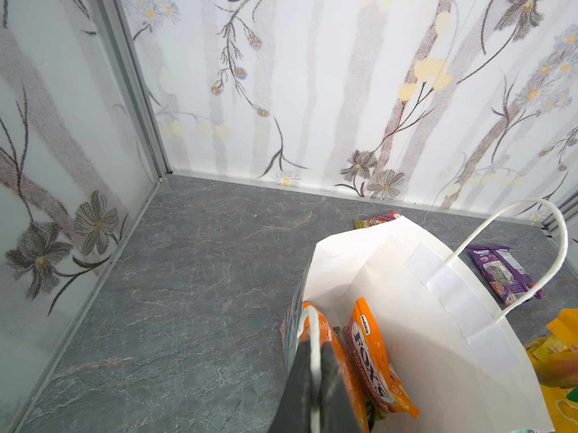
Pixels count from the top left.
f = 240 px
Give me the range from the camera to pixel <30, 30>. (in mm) 336 mm
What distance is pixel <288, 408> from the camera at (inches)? 2.6 in
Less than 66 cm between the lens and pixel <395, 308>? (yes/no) Yes
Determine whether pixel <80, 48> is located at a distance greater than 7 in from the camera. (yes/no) Yes
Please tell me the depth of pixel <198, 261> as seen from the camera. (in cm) 48.4 cm
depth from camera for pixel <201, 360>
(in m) 0.380 m
